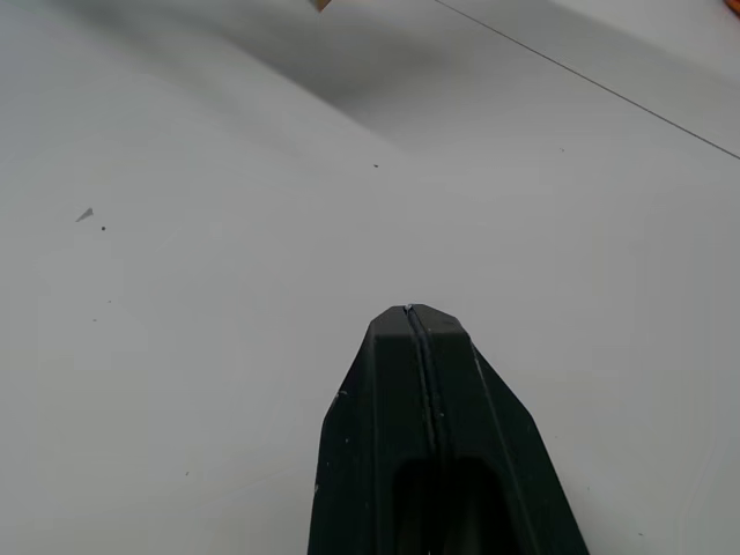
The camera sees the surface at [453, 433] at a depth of 6 cm.
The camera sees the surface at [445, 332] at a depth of 7 cm.
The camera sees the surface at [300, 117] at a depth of 20 cm.
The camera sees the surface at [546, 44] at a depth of 26 cm.
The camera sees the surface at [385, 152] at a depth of 19 cm.
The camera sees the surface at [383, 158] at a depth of 19 cm.
